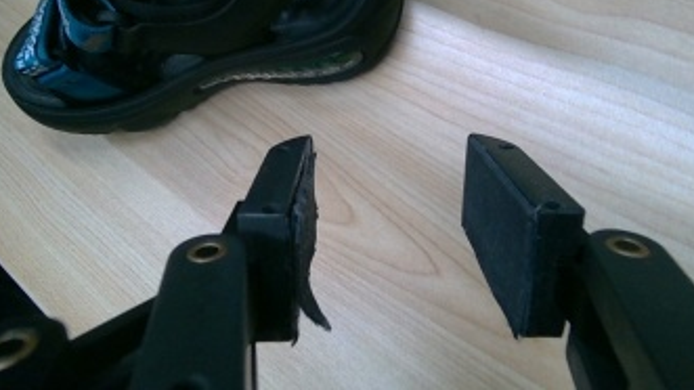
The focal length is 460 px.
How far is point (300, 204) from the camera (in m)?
0.083
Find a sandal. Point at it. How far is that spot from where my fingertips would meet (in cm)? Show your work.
Where the fingertips would meet: at (389, 164), depth: about 11.2 cm
Sandal: at (158, 28), depth: about 15.9 cm
Ahead = object depth - fingertip depth = 15.9 - 11.2 = 4.7 cm
Right of the fingertips: about -7.7 cm
Down from the fingertips: about -4.5 cm
Straight-line distance = sqrt(ahead^2 + right^2 + down^2) = sqrt(4.7^2 + (-7.7)^2 + (-4.5)^2) = 10.1 cm
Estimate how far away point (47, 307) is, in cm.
21.7
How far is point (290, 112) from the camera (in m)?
0.212
